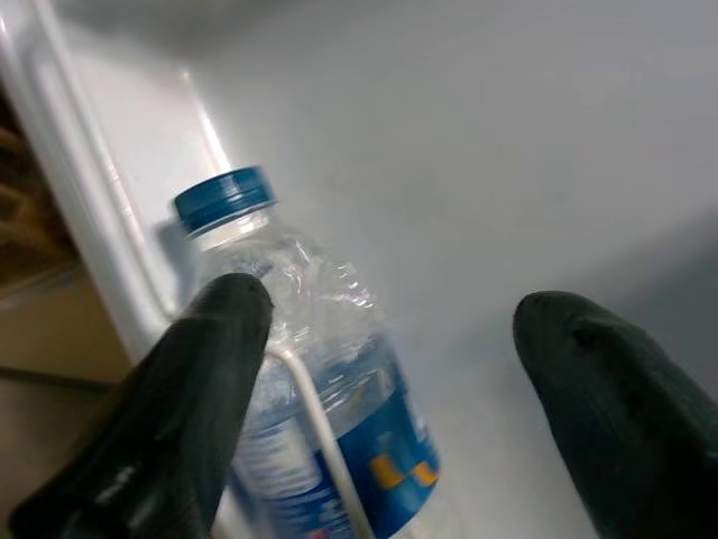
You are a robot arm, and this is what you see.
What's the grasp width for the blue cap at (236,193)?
1.4 cm
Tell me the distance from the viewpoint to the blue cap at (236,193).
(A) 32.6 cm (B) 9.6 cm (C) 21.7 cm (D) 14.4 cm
(D)
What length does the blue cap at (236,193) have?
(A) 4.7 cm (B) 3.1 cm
(B)
